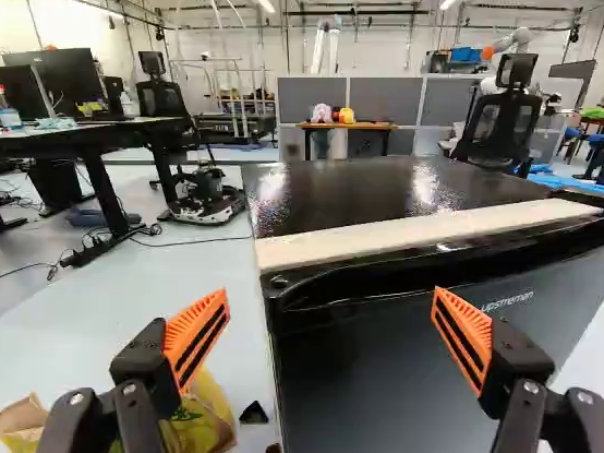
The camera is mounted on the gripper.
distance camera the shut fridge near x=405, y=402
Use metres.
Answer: roughly 0.26 m
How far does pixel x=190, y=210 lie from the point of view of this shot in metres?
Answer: roughly 2.15 m
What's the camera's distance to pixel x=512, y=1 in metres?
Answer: roughly 5.57 m
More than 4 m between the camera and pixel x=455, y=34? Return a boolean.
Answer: true
